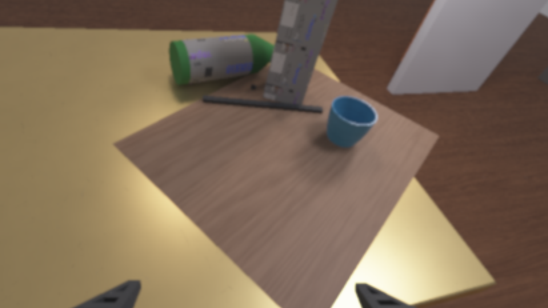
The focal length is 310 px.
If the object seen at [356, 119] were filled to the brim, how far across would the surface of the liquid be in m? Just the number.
0.062
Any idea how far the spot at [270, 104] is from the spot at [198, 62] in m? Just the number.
0.133
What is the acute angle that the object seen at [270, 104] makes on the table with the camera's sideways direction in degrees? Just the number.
6
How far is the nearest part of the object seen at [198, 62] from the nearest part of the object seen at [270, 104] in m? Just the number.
0.029
